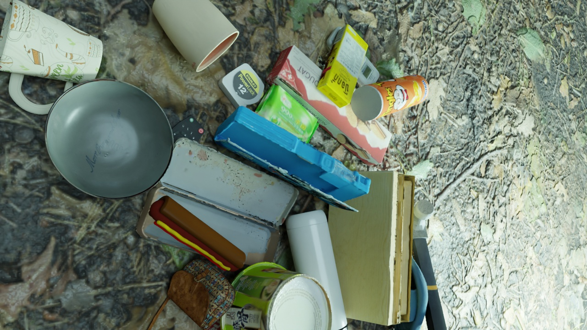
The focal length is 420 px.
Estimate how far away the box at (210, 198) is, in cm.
62.3
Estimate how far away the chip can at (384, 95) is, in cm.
81.0
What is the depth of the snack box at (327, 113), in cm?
76.5
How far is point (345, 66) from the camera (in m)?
0.74
